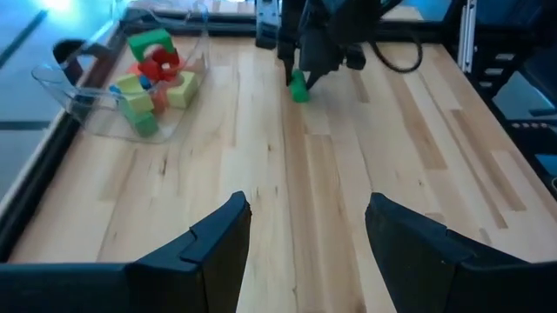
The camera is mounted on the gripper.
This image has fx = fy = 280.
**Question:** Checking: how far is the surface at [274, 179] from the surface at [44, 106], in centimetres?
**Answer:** 191.5 centimetres

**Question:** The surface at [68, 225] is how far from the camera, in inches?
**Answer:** 13.7 inches

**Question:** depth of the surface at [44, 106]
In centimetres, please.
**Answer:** 166.4 centimetres

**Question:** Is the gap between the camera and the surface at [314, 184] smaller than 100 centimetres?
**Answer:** yes

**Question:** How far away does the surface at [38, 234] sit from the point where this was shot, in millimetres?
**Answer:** 339 millimetres

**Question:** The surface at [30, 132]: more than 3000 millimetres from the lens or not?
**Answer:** no

